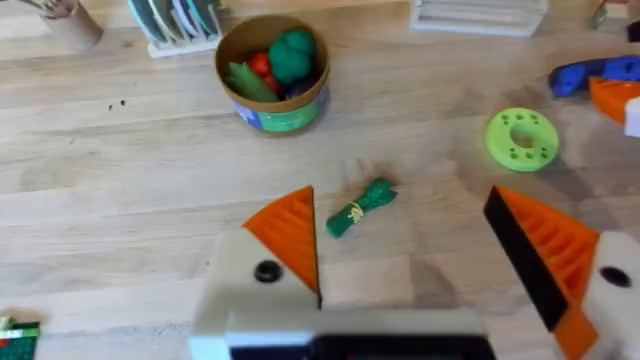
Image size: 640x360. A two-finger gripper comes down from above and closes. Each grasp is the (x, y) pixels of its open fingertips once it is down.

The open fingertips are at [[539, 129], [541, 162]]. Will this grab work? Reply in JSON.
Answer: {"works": false, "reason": "too_narrow"}

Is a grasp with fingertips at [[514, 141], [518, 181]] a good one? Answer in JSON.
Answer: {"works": true}

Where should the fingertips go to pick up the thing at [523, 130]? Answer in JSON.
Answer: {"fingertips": [[485, 117], [518, 142]]}

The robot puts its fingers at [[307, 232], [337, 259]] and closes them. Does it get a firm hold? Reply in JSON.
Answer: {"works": false, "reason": "misses"}

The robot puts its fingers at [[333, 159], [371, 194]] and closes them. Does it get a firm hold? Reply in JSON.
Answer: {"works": false, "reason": "finger_hits_object"}

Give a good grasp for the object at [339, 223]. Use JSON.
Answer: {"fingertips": [[346, 198], [369, 222]]}

